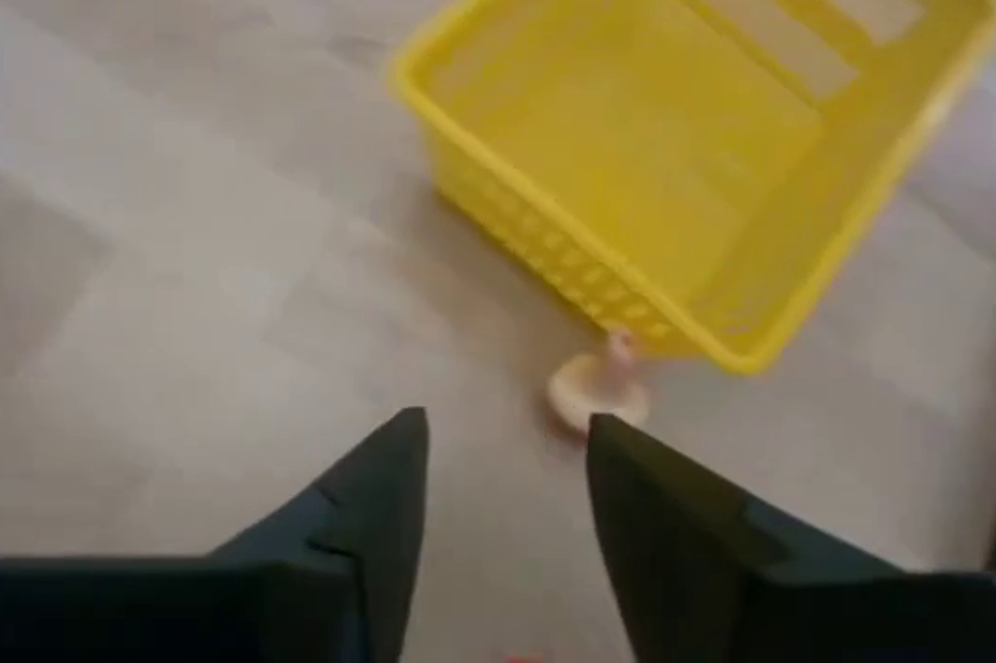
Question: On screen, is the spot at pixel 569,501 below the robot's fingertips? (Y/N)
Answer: Y

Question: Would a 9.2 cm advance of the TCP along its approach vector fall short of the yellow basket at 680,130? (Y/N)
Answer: Y

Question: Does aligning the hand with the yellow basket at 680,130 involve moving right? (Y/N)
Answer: Y

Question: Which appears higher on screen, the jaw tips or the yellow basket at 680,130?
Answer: the yellow basket at 680,130

